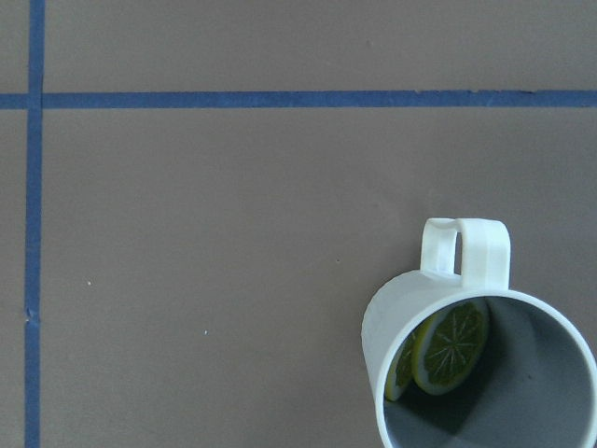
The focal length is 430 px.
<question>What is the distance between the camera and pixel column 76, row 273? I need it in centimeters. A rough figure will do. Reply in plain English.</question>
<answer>It's roughly 27 centimetres from the lens.</answer>
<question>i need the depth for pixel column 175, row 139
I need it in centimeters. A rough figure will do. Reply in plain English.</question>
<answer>26 centimetres, roughly.</answer>
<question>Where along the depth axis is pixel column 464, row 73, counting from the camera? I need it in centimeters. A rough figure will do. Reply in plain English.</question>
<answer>It's 25 centimetres away.</answer>
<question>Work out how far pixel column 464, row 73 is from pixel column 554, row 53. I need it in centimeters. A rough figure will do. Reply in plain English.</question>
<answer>Roughly 5 centimetres in a straight line.</answer>
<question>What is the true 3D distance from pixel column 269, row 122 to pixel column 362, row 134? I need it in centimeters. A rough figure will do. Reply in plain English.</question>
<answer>Somewhere around 6 centimetres.</answer>
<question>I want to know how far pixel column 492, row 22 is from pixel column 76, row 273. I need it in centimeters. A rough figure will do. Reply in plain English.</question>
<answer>About 29 centimetres.</answer>
